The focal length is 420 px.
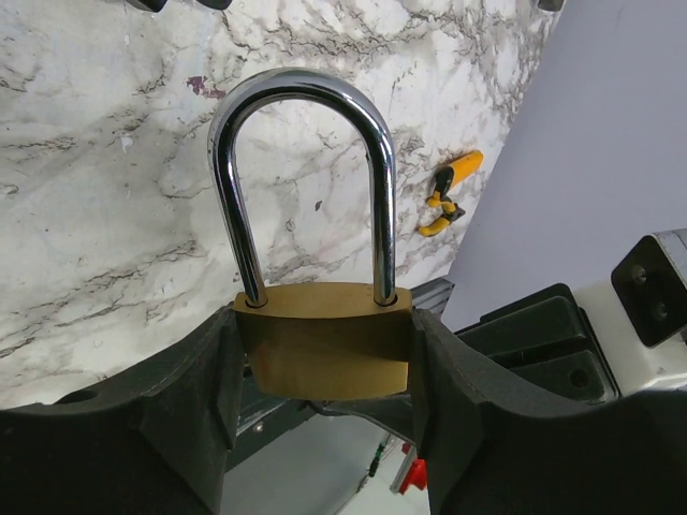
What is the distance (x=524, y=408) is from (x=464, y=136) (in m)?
0.52

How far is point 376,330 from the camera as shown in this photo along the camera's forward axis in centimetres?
13.2

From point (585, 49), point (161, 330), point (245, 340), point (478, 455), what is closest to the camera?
point (478, 455)

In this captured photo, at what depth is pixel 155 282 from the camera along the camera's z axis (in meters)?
0.25

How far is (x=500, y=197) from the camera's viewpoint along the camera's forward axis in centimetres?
72.8

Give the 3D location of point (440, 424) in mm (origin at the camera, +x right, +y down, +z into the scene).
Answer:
(20, 35, 91)

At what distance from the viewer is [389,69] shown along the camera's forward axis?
0.34 meters

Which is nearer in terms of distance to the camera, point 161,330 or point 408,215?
point 161,330

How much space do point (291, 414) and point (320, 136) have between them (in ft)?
1.08

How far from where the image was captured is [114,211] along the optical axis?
0.21 m

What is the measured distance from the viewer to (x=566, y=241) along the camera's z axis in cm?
68.2

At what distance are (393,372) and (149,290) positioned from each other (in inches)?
6.86

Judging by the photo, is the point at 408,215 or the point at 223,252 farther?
the point at 408,215

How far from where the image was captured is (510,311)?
216mm

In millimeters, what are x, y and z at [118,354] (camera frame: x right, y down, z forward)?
(-140, 56, 255)

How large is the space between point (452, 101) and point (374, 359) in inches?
15.83

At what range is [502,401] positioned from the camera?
0.07 meters

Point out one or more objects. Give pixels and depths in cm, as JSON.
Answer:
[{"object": "padlock", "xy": [322, 352], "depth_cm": 13.3}]
